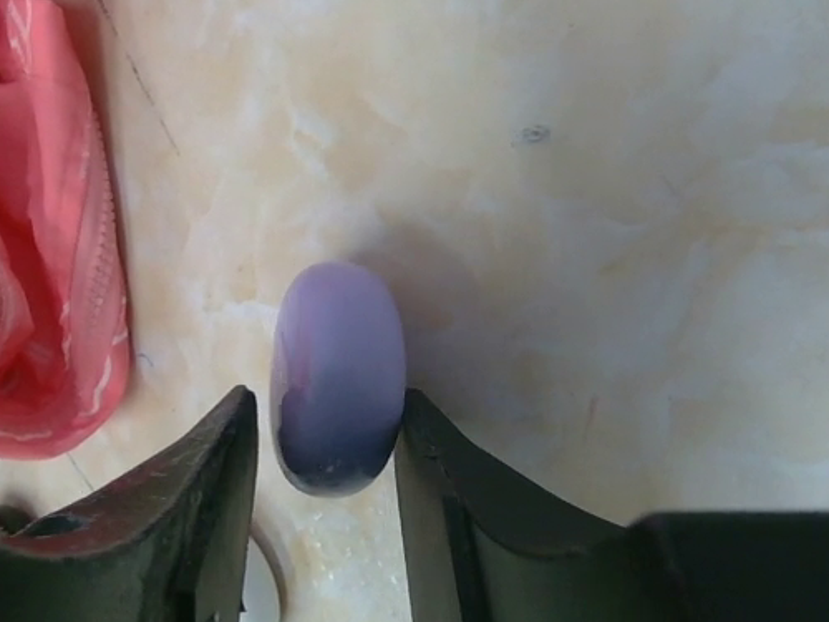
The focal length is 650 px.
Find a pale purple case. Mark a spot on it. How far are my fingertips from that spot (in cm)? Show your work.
Where the fingertips would meet: pixel (331, 399), depth: about 14.9 cm
Pale purple case: pixel (337, 355), depth: about 12.7 cm
Ahead = object depth - fingertip depth = 12.7 - 14.9 = -2.2 cm
Right of the fingertips: about 0.2 cm
Down from the fingertips: about -1.1 cm
Total distance = sqrt(ahead^2 + right^2 + down^2) = sqrt((-2.2)^2 + 0.2^2 + (-1.1)^2) = 2.5 cm
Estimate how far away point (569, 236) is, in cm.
12.6
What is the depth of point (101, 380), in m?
0.204
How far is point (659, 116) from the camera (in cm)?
11.4
